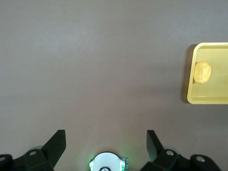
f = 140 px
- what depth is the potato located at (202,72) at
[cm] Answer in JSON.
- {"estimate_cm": 56.4}
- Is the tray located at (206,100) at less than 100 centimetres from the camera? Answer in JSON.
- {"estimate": true}
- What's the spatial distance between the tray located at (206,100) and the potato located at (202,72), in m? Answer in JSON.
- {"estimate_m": 0.141}
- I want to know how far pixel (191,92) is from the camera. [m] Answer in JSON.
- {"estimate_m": 0.621}
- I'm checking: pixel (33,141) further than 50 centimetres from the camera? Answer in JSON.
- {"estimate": true}
